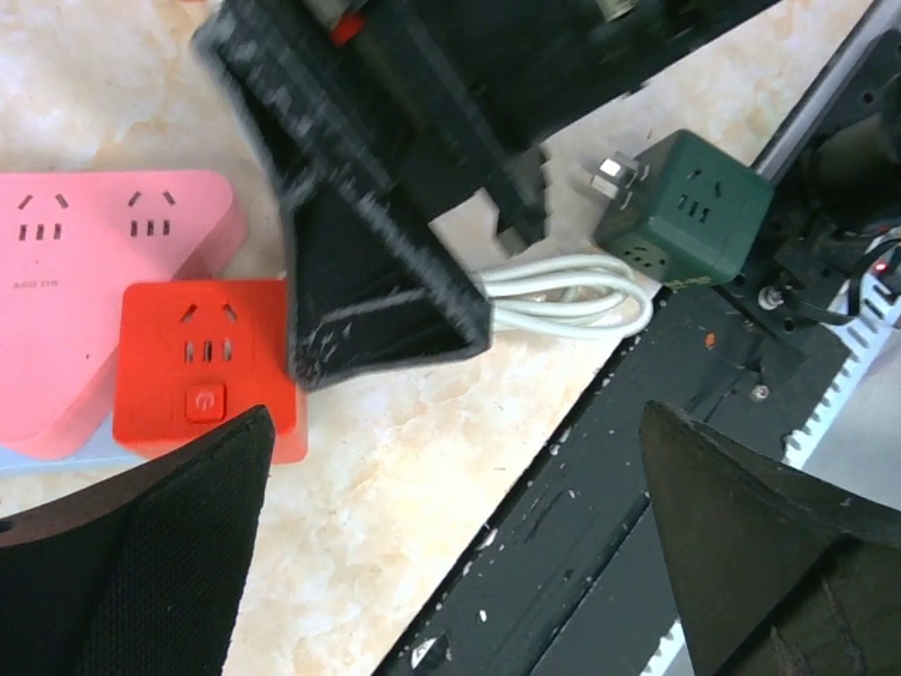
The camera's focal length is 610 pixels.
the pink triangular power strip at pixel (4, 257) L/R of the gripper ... left
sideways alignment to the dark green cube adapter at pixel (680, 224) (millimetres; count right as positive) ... 102
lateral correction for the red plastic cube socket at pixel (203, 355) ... left
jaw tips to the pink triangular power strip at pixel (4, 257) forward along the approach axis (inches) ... 4
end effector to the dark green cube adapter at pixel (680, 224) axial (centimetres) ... 14
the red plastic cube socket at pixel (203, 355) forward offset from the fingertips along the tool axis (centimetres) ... 5
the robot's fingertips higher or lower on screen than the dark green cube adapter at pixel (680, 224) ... lower
